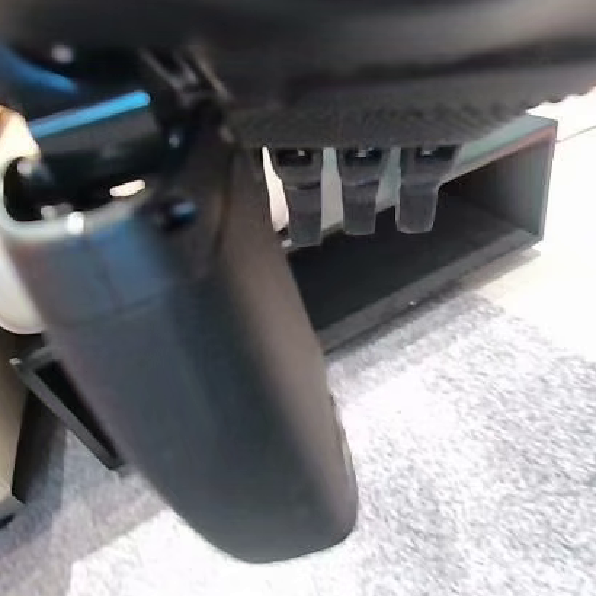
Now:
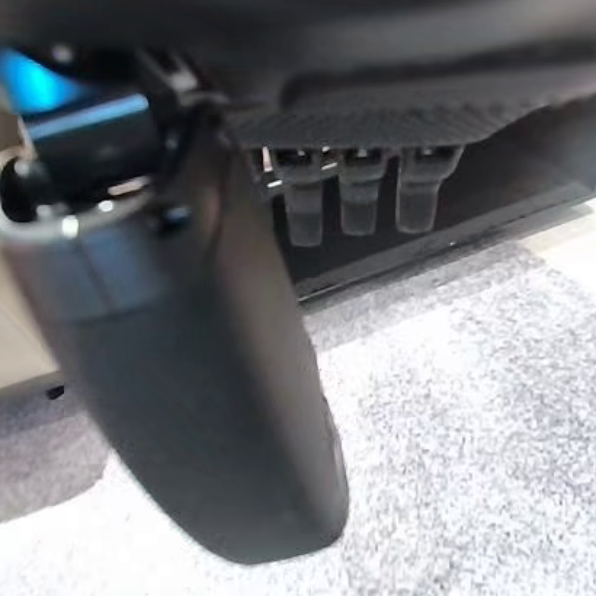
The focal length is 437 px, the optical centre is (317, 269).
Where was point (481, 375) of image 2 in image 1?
[462, 437]
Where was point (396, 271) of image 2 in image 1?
[362, 335]
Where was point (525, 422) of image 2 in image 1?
[513, 483]
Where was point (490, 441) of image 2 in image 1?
[482, 510]
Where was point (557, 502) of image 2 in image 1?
[559, 569]
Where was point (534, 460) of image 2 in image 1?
[528, 524]
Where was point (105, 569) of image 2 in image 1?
out of view
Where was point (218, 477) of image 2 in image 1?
on the gripper
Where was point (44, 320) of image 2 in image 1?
on the gripper
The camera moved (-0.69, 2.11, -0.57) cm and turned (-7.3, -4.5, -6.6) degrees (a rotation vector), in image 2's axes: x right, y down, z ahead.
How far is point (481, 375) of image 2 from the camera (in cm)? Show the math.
Same point in image 1: (462, 437)
Lens distortion: small
Corrected for the turn = (462, 437) rotated by (7.3, 4.5, 6.6) degrees = (477, 396)
Parallax in y = 396 - 375 = 21 px
Pixels from centre = 396 - 269 = 127 px
Depth = (focal length * move down - pixels from centre * move ahead) / parallax = (437 * 2.11 - 127 * (-0.57)) / 21 = (922.07 - (-72.39)) / 21 = 994.46 / 21 = 47.4 cm
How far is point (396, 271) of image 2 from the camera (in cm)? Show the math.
Same point in image 1: (362, 335)
Lens distortion: small
Corrected for the turn = (362, 335) rotated by (7.3, 4.5, 6.6) degrees = (392, 286)
Parallax in y = 286 - 271 = 15 px
Pixels from centre = 286 - 269 = 17 px
Depth = (focal length * move down - pixels from centre * move ahead) / parallax = (437 * 2.11 - 17 * (-0.57)) / 15 = (922.07 - (-9.69)) / 15 = 931.76 / 15 = 62.1 cm
